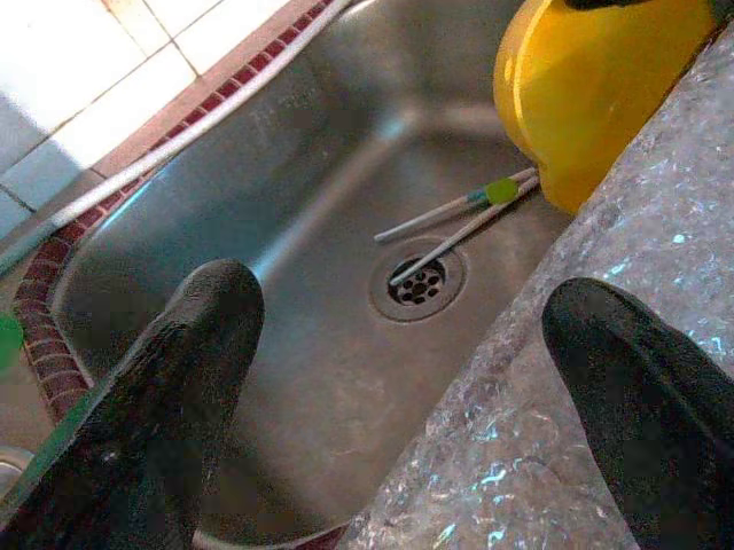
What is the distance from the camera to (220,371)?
0.264 feet

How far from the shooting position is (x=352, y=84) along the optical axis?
1.475 ft

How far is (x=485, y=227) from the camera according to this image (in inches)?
15.38

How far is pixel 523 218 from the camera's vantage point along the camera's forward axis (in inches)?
15.01

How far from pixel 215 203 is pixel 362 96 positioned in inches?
7.26

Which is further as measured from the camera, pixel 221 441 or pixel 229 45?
pixel 229 45

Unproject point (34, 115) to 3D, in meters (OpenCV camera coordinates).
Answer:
(-0.269, -0.126, 0.367)

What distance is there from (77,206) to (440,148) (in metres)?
0.326

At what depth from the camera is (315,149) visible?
44.8cm

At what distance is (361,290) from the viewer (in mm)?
398

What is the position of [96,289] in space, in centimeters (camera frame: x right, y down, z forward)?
(-19.6, 1.2, 32.8)

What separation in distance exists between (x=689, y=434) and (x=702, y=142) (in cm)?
10.3

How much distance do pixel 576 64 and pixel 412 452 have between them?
23.9cm

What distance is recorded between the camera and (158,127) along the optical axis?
0.396 metres

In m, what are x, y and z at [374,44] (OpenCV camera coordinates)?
(0.003, -0.217, 0.437)

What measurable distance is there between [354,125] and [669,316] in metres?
0.407

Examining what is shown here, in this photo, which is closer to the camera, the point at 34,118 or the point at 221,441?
the point at 221,441

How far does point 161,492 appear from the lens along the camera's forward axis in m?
0.062

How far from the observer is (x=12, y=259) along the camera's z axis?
325mm

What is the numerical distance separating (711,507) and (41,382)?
0.887ft

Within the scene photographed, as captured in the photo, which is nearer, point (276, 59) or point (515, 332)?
point (515, 332)

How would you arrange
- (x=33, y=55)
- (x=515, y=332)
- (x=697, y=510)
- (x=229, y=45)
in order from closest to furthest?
(x=697, y=510) < (x=515, y=332) < (x=33, y=55) < (x=229, y=45)

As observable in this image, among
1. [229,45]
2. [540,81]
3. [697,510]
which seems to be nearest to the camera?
[697,510]
